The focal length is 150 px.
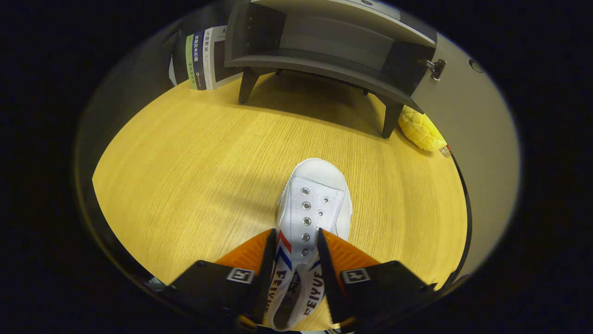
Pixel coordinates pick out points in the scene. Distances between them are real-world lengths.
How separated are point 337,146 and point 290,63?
0.606ft

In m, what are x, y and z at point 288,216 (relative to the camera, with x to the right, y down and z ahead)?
(-0.010, 0.044, 0.129)

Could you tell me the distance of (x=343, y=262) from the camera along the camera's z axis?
0.281 feet

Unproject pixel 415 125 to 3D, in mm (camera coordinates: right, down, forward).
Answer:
(289, -139, 282)

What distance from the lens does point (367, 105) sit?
37.5 cm

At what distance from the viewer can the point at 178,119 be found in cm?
24.8

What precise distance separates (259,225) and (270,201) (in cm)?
4.0

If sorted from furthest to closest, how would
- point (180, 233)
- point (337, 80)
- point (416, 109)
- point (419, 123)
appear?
point (337, 80) > point (419, 123) > point (416, 109) > point (180, 233)

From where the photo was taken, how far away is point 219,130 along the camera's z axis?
0.25m

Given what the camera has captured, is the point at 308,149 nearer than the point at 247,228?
No

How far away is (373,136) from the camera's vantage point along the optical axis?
29.7 cm

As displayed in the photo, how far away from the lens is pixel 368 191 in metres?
0.22

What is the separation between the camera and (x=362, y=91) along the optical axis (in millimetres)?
439

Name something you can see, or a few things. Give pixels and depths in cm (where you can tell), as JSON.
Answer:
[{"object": "wooden tabletop", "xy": [185, 176], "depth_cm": 18.8}, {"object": "grey shoe cabinet", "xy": [324, 51]}, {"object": "white canvas shoe", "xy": [312, 204]}]

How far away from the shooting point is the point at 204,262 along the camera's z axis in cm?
6.6

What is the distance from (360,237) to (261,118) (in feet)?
0.97

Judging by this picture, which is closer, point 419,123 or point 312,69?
point 312,69

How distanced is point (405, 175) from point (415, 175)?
3.6cm
